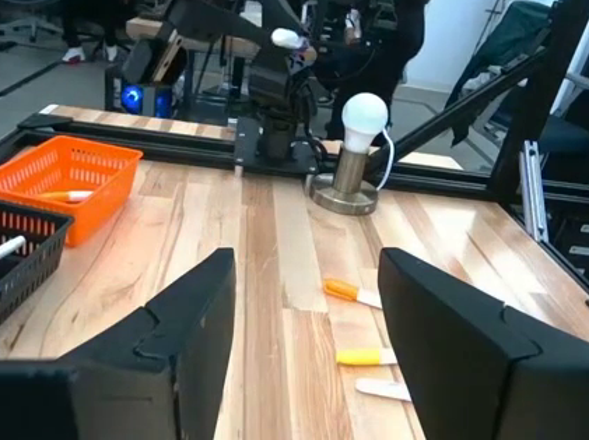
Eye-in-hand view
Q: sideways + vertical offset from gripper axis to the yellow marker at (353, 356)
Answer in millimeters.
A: To center the yellow marker at (353, 356) on the tool axis, the gripper moves 58 mm to the right and 200 mm down.
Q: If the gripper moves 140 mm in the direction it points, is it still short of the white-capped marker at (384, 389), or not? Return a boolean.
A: true
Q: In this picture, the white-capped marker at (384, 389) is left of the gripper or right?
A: Pretty sure it's right.
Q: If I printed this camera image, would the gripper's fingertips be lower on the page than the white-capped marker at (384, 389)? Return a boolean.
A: False.
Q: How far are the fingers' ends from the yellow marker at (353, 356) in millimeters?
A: Roughly 294 mm.
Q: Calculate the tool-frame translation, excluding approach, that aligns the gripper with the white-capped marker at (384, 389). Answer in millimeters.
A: Move the gripper 78 mm to the right and 208 mm down.
